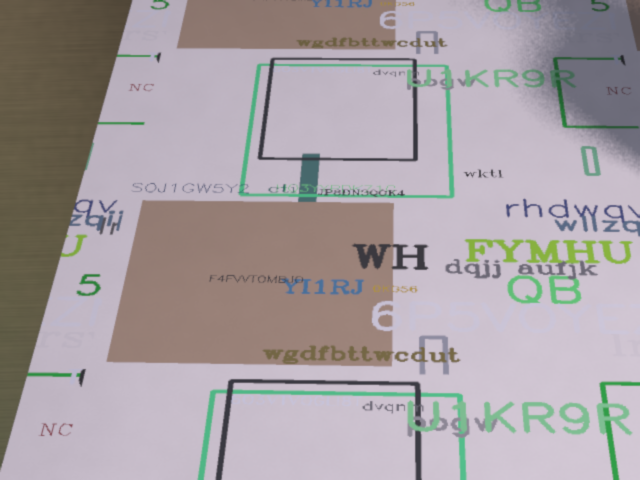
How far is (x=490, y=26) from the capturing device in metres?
0.603

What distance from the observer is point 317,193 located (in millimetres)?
518

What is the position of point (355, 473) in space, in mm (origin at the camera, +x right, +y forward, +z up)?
(10, 418, -64)

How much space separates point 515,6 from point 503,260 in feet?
0.536

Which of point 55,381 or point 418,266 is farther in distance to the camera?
point 418,266

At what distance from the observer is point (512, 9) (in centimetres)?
61.3

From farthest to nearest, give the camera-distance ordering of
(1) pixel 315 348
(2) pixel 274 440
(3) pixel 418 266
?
(3) pixel 418 266 > (1) pixel 315 348 > (2) pixel 274 440

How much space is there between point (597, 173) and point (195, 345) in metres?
0.159

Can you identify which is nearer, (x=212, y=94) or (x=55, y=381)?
(x=55, y=381)

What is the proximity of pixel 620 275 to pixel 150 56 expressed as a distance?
21.2 cm

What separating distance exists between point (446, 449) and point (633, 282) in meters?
0.095

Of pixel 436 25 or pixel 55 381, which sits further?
pixel 436 25

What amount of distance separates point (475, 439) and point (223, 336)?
0.282ft

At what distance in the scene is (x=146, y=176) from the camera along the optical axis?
1.733ft

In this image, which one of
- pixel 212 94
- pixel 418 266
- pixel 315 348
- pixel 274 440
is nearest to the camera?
pixel 274 440

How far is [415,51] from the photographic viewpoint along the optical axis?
0.589 m

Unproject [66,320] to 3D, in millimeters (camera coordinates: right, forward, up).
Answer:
(-79, 470, -25)

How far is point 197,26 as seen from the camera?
0.607 meters

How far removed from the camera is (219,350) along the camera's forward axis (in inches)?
18.02

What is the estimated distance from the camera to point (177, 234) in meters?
0.502

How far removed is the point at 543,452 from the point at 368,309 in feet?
0.255

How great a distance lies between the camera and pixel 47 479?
418 mm

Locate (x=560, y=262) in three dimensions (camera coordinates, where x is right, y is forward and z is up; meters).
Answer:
(0.077, 0.487, -0.007)
